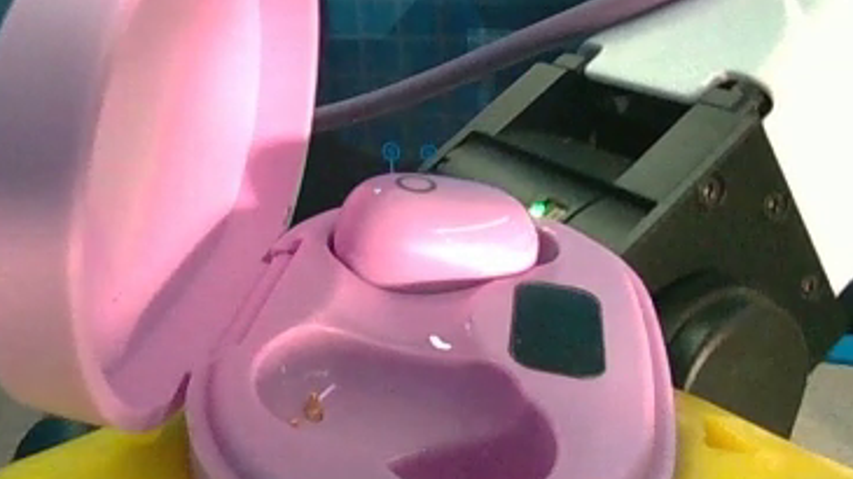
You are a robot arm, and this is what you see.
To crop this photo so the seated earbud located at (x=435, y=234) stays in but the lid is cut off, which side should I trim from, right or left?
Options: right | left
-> left
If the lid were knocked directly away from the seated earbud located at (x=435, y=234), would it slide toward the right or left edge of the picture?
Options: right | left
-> left
